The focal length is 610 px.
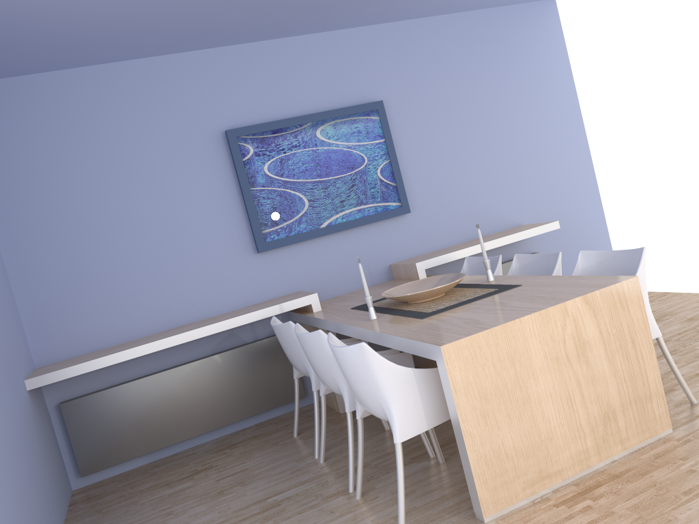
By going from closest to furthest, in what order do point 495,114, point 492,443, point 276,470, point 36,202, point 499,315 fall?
point 492,443, point 499,315, point 276,470, point 36,202, point 495,114

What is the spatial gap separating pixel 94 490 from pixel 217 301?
1438 millimetres

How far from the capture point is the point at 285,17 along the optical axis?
4.11 meters

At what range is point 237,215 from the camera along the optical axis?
4379mm

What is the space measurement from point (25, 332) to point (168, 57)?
6.84 feet

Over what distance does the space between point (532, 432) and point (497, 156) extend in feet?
10.4

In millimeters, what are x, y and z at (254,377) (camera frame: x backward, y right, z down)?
(-4315, -674, 825)

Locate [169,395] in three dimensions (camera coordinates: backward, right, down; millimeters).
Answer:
(-4118, -1224, 908)

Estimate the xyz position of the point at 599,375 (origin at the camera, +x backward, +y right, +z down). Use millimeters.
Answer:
(-2547, 1053, 478)

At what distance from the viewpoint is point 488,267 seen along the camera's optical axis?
349cm

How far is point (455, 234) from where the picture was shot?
16.4 ft

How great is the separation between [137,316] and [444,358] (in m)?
2.57

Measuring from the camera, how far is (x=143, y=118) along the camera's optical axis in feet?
13.7

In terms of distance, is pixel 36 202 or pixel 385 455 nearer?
pixel 385 455

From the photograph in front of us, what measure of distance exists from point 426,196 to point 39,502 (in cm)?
335

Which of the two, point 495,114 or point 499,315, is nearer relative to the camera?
point 499,315

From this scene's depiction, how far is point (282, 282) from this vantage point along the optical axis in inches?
176

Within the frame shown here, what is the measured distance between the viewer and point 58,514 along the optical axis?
338cm

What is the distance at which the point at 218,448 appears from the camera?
4.06 metres

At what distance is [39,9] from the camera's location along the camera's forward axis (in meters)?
3.08

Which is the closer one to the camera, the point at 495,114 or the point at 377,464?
the point at 377,464

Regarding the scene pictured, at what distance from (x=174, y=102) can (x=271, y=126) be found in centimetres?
69

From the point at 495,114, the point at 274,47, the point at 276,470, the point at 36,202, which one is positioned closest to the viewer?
the point at 276,470
